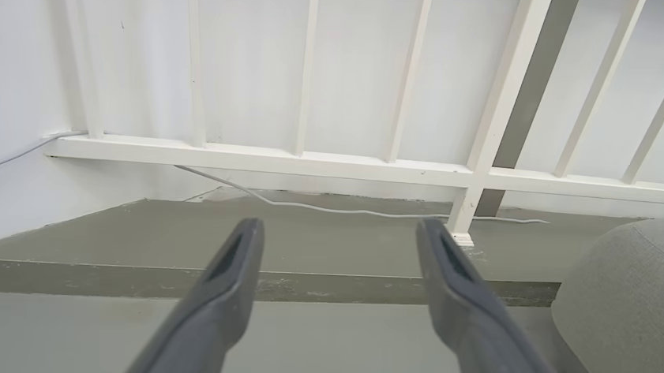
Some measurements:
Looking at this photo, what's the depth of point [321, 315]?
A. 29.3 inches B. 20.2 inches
A
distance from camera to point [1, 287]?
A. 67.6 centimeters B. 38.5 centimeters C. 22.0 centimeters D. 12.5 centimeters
A
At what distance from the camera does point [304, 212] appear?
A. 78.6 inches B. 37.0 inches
B
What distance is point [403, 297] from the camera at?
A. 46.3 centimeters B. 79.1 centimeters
B
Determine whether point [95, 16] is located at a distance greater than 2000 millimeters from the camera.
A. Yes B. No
B
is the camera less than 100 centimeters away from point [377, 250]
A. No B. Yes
B
